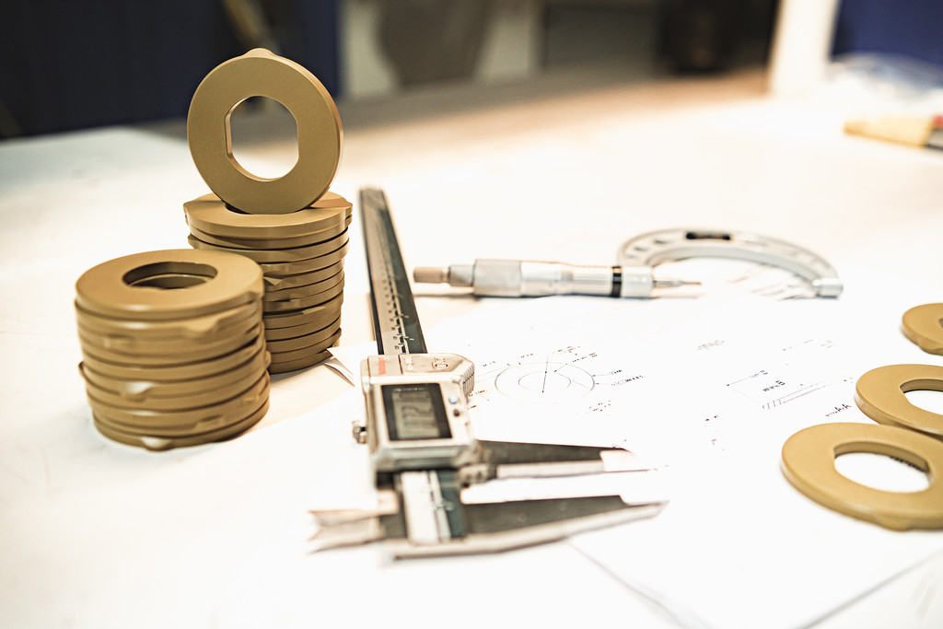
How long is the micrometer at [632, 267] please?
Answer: 7.3 inches.
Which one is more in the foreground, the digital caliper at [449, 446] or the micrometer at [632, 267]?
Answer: The digital caliper.
